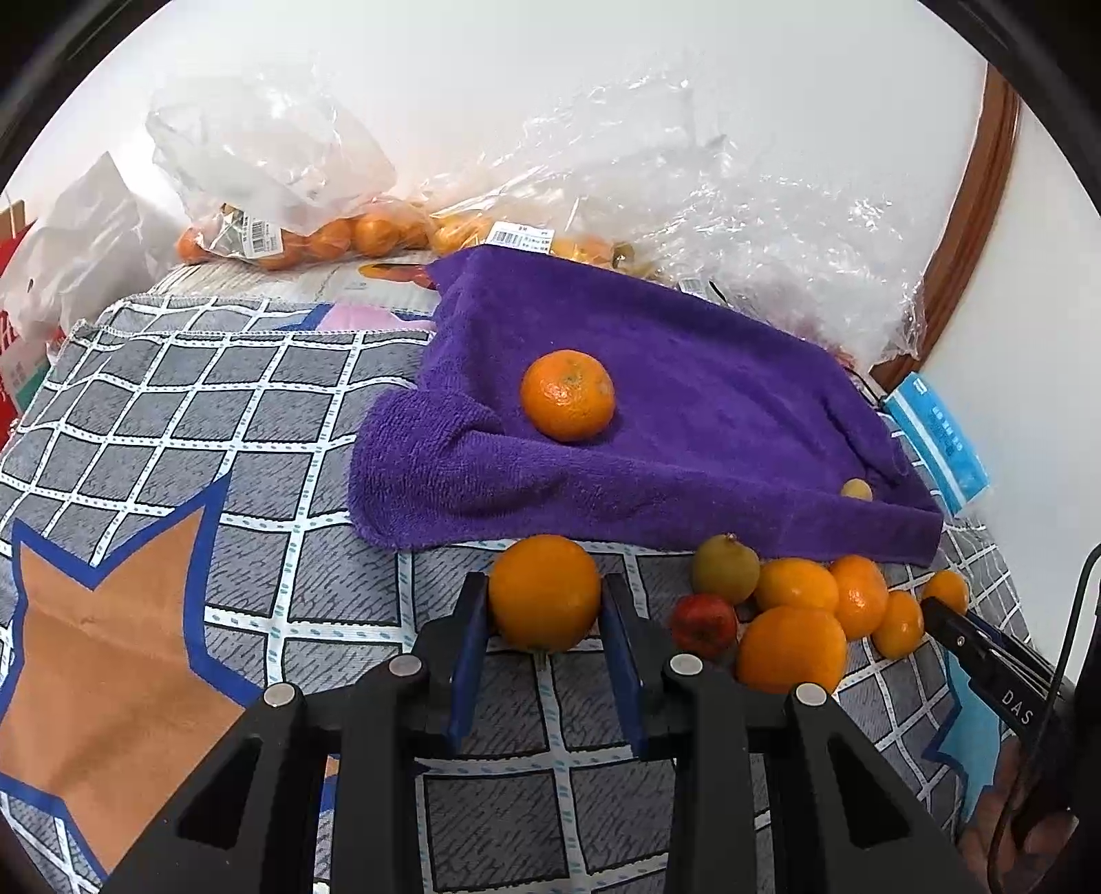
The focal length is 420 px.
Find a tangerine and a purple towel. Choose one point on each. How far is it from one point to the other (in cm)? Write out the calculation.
Tangerine: pixel (566, 394), depth ≈ 17.1 cm
Purple towel: pixel (689, 386), depth ≈ 26.0 cm
Gap across the image ≈ 8.9 cm
Depth gap = 26.0 - 17.1 = 8.9 cm
Straight-line distance = √(gap across the image² + depth gap²) = √(8.9² + 8.9²) = 12.6 cm
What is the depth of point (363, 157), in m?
0.217
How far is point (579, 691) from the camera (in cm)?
11.7
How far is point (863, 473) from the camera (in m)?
0.259
